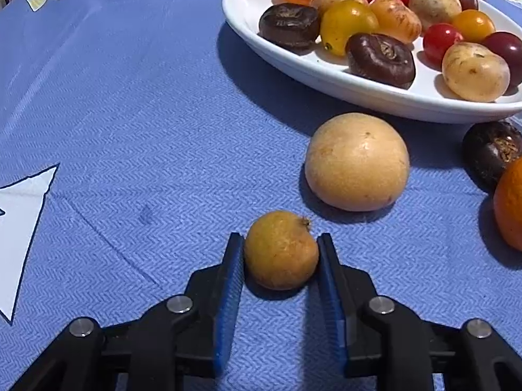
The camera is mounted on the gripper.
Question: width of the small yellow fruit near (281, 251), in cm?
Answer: It's about 2.6 cm across.

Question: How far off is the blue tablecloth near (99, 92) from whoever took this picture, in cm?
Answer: That's 19.3 cm.

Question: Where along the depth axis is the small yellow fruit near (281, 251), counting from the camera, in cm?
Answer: I'd estimate 10.7 cm.

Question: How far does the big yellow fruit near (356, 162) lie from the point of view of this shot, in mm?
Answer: Around 121 mm.

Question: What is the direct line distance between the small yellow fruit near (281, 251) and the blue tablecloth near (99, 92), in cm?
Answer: About 16.9 cm, straight-line.

